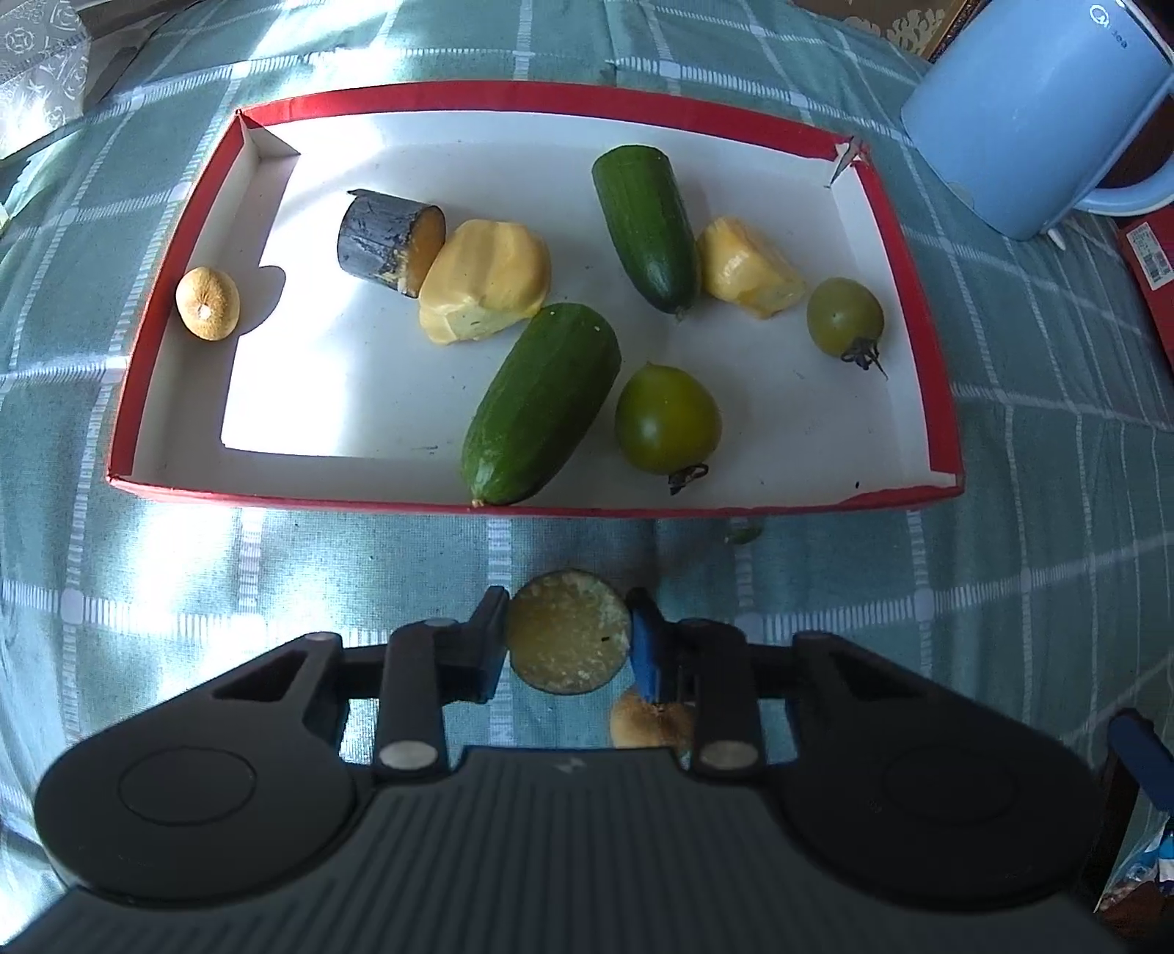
Which side of the photo is the cut stub at 389,236 not on, left or right? Right
To move the view from the cucumber at 556,376 over to the small brown fruit at 205,296, should the frame pan right or left? Left
If this photo were turned upside down, would the small brown fruit at 205,296 show up to the left or right of the cucumber at 556,376? Right
